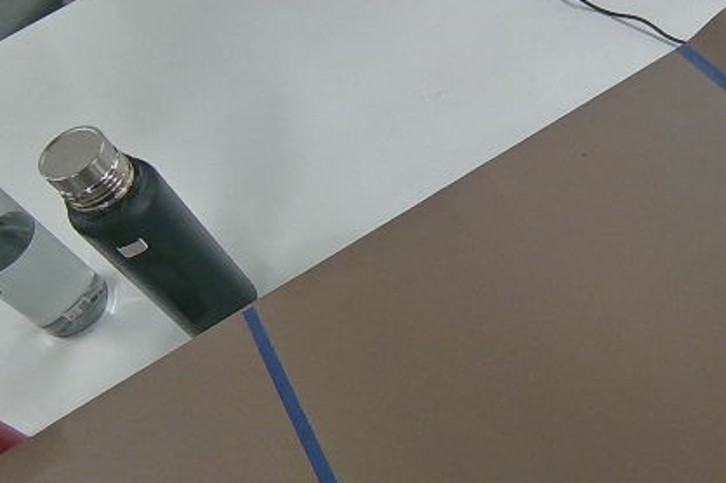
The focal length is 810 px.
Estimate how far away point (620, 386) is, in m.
0.508
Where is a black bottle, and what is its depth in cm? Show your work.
Pixel: (122, 205)
Edges: (111, 262), (177, 197)
Size in pixels = √((177 - 111)² + (262 - 197)²) = 93 px
Real size ≈ 6.6 cm
Distance = focal length × real size / size in pixels = 810 × 6.6 / 93 = 57.5 cm
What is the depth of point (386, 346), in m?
0.560
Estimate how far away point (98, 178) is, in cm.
54.9
